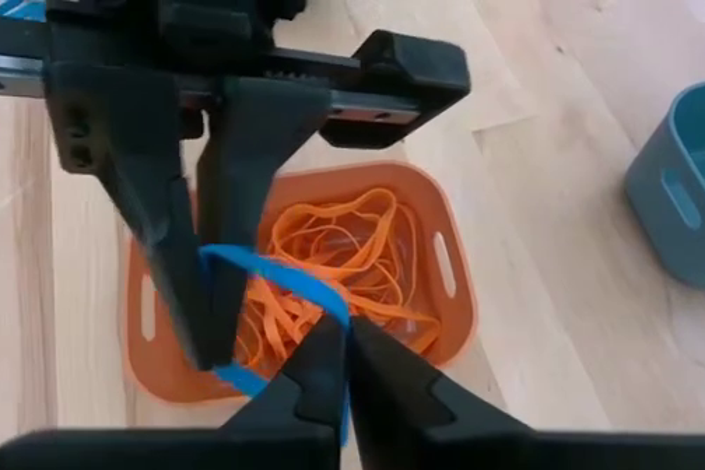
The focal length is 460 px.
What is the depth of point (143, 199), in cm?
11.5
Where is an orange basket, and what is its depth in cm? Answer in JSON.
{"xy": [161, 371], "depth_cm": 21.5}
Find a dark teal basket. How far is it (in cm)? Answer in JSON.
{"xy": [690, 168], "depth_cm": 21.2}
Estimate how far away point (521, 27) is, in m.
0.331
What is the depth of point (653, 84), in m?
0.303
